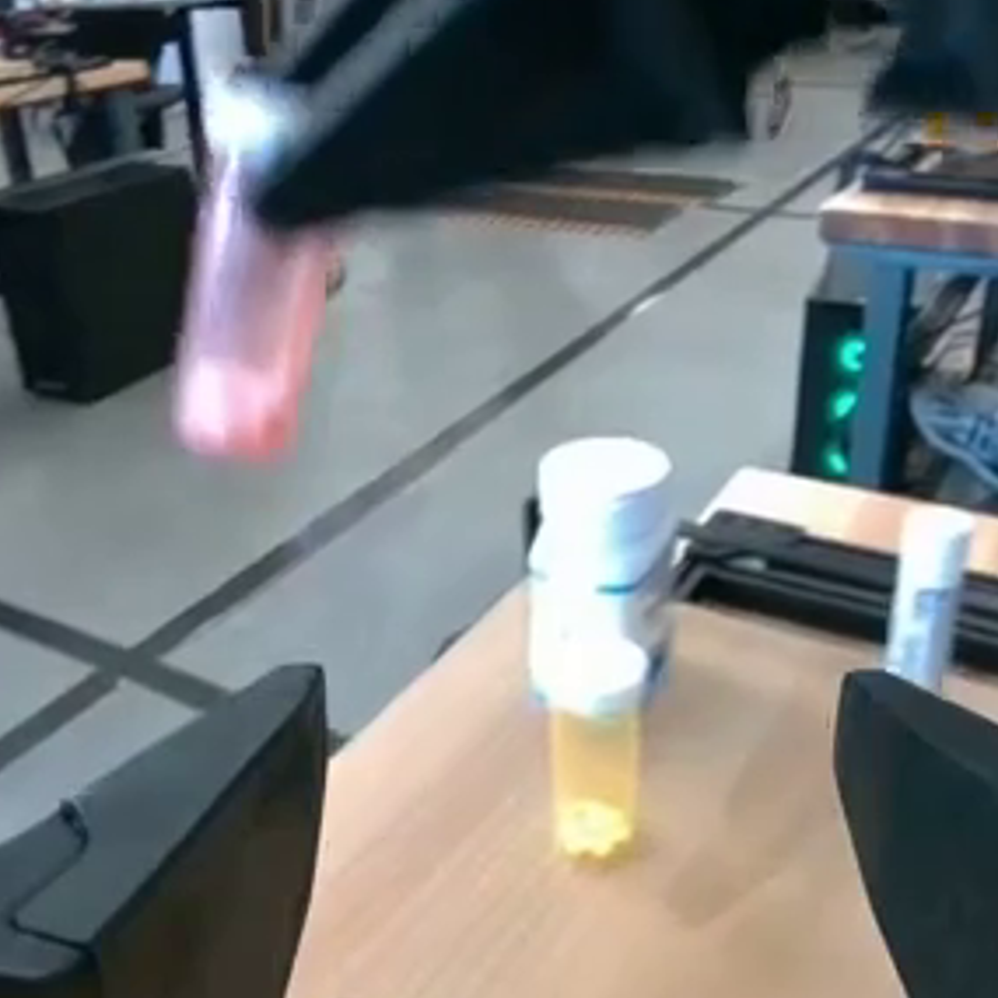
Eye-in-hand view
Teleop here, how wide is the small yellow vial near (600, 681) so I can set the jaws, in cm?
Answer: 2.4 cm
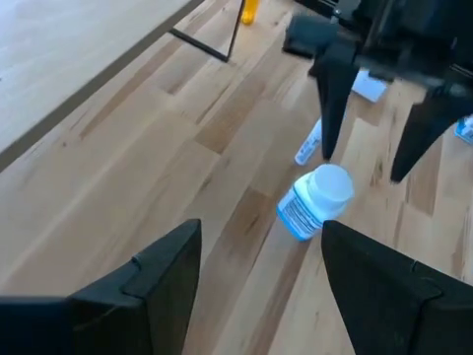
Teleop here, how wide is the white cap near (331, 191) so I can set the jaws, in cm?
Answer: 3.8 cm
